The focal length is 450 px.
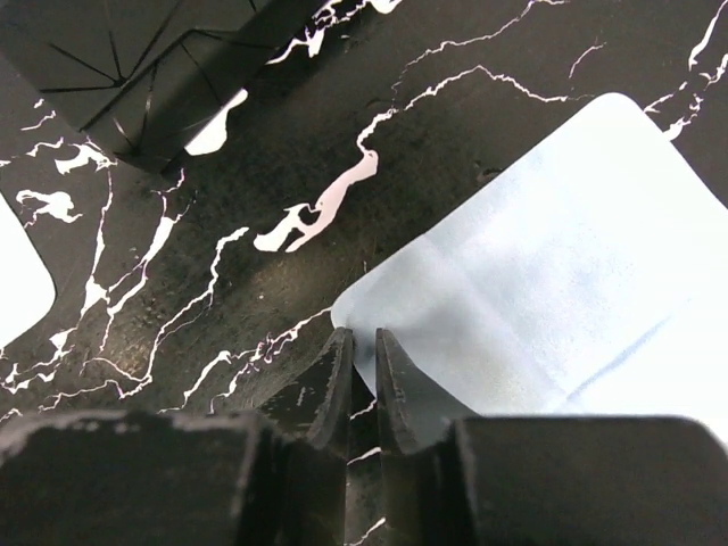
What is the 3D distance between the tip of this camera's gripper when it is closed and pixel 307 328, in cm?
2.0

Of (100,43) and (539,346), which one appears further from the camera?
(539,346)

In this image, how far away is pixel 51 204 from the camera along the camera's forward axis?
0.513 feet

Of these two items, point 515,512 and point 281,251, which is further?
point 281,251

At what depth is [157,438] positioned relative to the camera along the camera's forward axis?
33mm

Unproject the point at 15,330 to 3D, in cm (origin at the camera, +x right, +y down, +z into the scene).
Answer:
(-12.5, 1.9, 15.6)

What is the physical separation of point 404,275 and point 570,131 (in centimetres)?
7.6

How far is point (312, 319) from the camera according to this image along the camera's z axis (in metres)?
0.15

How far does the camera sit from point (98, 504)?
1.17 inches

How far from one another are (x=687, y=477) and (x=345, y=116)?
0.475 feet

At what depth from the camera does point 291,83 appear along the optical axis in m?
0.15

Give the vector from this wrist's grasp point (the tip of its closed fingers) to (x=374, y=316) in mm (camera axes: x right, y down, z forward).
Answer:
(4, -6, 4)

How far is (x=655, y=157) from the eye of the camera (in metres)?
0.15

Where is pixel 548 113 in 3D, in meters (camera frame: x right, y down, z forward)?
(0.062, -0.057, 0.152)

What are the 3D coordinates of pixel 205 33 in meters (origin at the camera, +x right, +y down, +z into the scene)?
(-0.047, -0.070, 0.126)

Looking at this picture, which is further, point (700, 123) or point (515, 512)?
point (700, 123)

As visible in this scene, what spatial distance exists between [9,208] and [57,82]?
61 millimetres

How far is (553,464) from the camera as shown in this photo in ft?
0.10

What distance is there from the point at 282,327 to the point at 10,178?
0.364 ft

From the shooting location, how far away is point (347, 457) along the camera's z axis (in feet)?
0.50

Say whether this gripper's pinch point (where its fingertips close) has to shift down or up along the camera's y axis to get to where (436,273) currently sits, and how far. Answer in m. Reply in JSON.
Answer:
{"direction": "up", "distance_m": 0.021}

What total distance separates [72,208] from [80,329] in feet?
0.14

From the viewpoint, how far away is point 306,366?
0.505 feet

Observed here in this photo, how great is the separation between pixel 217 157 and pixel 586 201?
0.13 m

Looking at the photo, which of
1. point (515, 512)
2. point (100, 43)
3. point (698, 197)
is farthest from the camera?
point (698, 197)

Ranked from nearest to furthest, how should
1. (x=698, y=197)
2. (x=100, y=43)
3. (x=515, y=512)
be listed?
(x=515, y=512) → (x=100, y=43) → (x=698, y=197)

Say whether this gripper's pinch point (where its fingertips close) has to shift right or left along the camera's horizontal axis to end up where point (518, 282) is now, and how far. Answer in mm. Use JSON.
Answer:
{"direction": "right", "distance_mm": 53}
